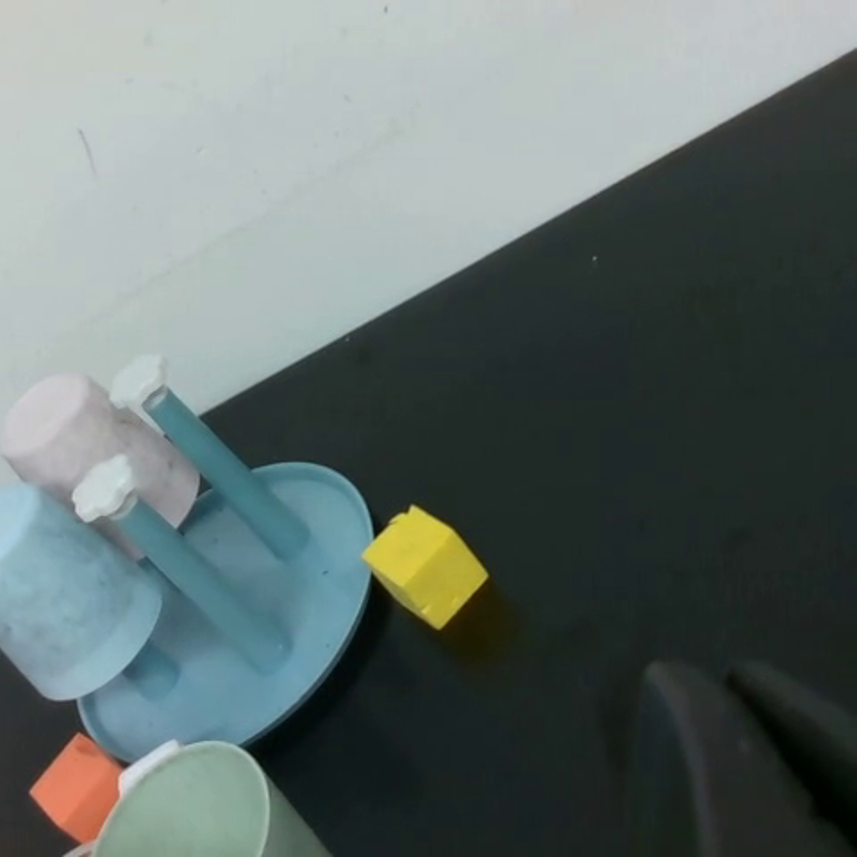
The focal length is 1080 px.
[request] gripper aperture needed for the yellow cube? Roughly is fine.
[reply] About 40 millimetres across.
